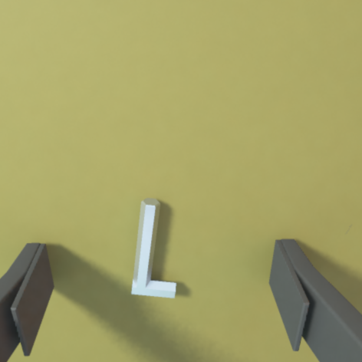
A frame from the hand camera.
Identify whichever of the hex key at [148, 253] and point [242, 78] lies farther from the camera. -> the hex key at [148, 253]
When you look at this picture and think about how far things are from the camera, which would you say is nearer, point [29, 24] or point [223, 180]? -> point [29, 24]
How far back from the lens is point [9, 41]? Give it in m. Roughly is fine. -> roughly 0.11 metres
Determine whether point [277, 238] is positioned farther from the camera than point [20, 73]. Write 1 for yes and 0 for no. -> 1
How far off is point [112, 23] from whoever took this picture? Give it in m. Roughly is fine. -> roughly 0.11 metres
